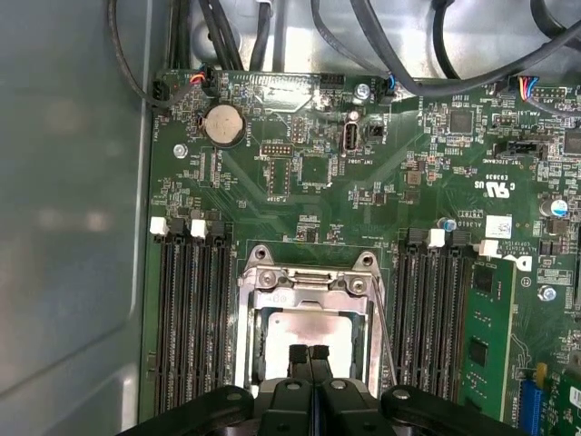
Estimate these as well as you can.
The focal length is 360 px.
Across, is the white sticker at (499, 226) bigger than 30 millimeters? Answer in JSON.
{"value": false}
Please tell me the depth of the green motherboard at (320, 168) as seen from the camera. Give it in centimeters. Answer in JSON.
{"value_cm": 18.9}
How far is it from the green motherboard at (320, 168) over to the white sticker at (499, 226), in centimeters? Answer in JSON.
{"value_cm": 9.7}
